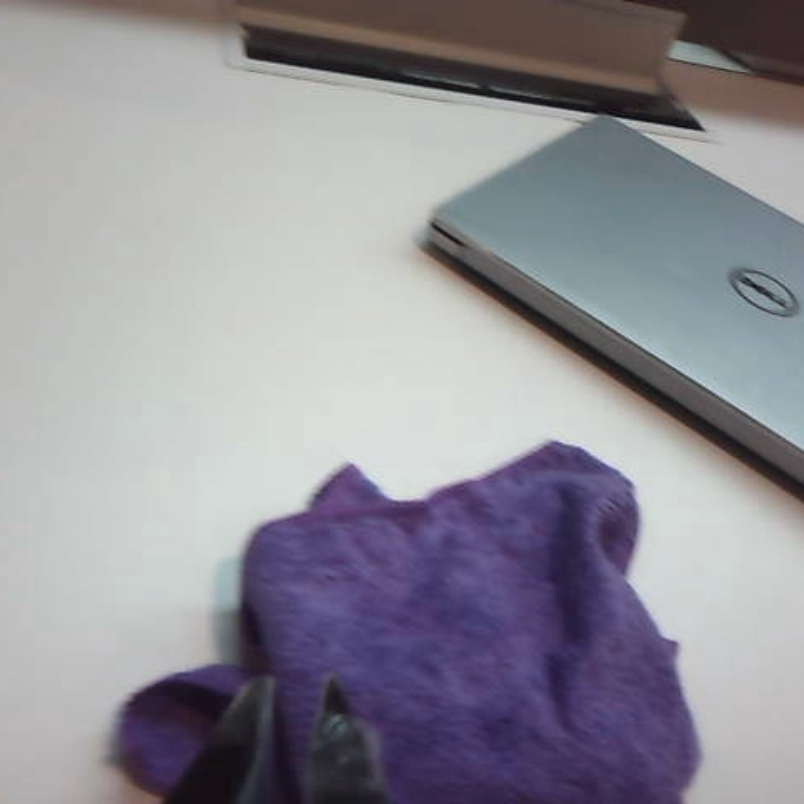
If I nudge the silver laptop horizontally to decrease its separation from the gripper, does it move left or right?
left
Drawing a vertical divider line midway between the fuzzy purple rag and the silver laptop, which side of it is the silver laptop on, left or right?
right
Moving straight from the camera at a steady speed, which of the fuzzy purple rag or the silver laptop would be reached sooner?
the fuzzy purple rag
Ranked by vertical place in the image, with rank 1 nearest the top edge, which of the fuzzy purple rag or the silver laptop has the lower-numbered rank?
the silver laptop
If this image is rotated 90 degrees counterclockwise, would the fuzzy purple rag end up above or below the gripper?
above
